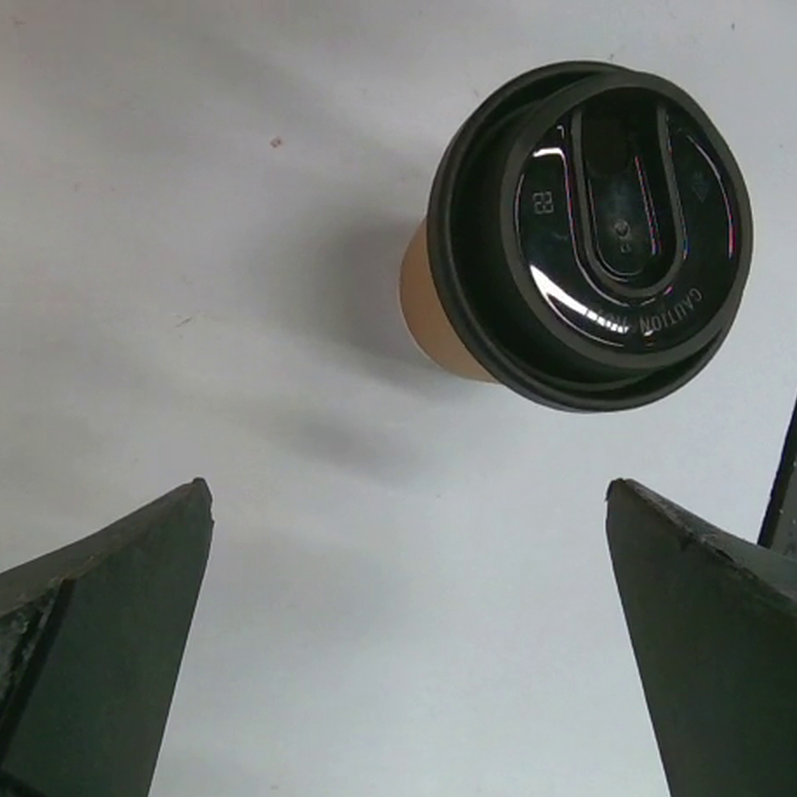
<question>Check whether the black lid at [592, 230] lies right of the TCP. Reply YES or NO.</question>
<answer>YES</answer>
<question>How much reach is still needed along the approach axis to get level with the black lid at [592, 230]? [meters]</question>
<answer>Something like 0.06 m.</answer>
